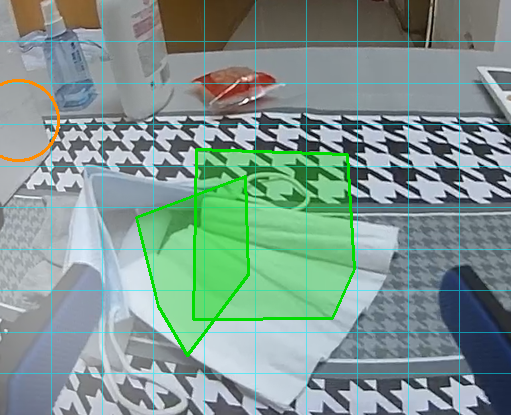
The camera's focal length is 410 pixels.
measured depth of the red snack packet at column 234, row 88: 36 cm
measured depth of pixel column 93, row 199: 21 cm
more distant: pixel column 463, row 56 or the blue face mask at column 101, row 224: Pixel column 463, row 56
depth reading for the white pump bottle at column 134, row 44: 33 cm
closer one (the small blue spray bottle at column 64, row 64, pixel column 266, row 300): Pixel column 266, row 300
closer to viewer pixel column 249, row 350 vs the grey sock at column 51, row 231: Pixel column 249, row 350
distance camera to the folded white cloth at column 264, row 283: 22 cm
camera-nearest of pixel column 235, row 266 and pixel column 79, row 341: Pixel column 79, row 341
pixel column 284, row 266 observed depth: 23 cm
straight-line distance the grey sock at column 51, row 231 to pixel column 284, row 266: 15 cm
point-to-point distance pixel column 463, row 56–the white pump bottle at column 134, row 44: 38 cm
